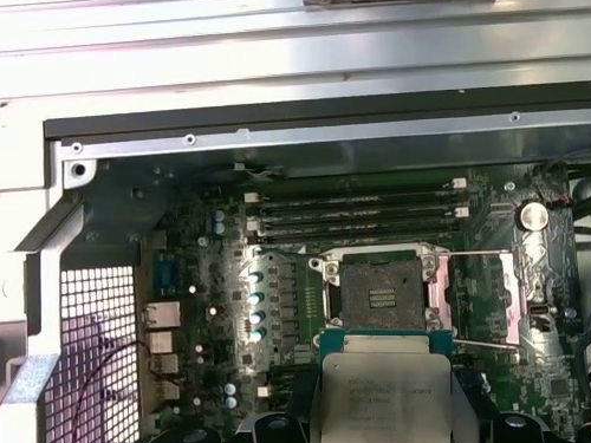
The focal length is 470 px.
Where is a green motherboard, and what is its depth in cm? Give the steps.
Position in the image: (245, 268)
Edges: (153, 301), (578, 301)
Size in the image = 578 − 153 = 425 px
Physical size ≈ 30.0 cm
Depth = focal length × physical size / size in the image = 470 × 30.0 / 425 = 33.2 cm
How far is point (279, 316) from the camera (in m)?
0.337
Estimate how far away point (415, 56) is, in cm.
37.7
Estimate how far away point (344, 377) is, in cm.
15.7
